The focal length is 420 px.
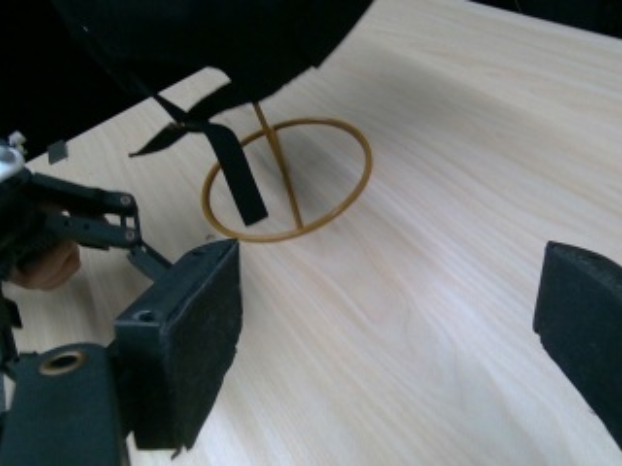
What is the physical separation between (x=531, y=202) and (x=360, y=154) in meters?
0.15

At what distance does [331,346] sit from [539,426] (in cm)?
12.3

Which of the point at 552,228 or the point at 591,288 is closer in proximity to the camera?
the point at 591,288

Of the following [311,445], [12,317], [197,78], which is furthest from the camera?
[197,78]

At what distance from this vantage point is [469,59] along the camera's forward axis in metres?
0.43

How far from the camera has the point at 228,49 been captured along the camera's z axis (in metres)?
0.22

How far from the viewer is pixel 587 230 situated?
0.26 meters

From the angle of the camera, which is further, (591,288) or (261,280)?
(261,280)

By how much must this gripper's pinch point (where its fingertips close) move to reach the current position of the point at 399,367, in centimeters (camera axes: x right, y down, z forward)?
(3.4, 7.3, 13.3)

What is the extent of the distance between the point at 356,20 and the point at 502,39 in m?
0.28

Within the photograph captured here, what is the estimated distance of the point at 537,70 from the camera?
384mm

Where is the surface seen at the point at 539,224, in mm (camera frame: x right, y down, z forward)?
(156, -6, 276)

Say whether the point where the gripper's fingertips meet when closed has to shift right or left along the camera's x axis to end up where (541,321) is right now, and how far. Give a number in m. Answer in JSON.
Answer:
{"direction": "right", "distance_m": 0.034}

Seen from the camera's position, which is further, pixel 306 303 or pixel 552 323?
pixel 306 303

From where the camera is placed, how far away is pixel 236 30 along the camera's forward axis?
0.21 meters

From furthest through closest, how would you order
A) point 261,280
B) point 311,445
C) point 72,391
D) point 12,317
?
point 261,280 > point 12,317 > point 311,445 > point 72,391

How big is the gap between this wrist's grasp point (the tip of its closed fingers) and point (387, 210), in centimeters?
21.9

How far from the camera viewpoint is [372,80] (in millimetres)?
454

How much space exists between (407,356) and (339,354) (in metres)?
0.04

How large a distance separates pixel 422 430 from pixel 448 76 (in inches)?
13.39

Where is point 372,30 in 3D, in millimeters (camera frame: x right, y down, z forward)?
(78, -258, 530)

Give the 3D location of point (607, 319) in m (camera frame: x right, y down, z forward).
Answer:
(0.053, 0.015, 0.070)

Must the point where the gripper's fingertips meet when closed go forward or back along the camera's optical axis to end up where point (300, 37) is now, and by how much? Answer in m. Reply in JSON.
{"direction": "forward", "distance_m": 0.113}

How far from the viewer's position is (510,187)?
0.30 meters

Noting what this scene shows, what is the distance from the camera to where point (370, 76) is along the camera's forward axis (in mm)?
459

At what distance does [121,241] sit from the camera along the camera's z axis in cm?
26.6

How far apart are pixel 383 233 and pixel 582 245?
0.433 feet
